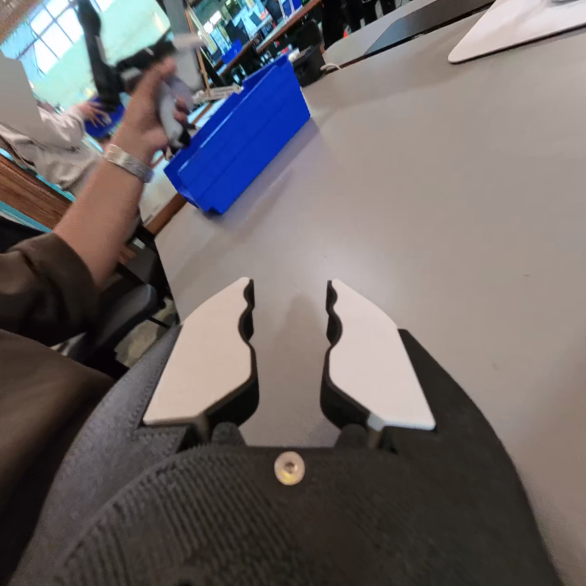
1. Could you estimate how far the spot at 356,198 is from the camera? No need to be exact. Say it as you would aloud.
Twenty-seven centimetres.
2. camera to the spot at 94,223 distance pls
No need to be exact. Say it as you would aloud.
Thirty-nine centimetres.
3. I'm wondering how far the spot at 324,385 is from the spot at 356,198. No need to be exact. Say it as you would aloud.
Twenty-five centimetres.
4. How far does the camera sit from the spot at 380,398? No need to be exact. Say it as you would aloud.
Seven centimetres.
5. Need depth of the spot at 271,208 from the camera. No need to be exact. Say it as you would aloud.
Thirty-eight centimetres.
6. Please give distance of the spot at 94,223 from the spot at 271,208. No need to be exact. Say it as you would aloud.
Twenty-eight centimetres.
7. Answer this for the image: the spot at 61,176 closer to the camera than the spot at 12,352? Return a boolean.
False
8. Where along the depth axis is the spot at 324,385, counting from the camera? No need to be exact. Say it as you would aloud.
Eight centimetres.
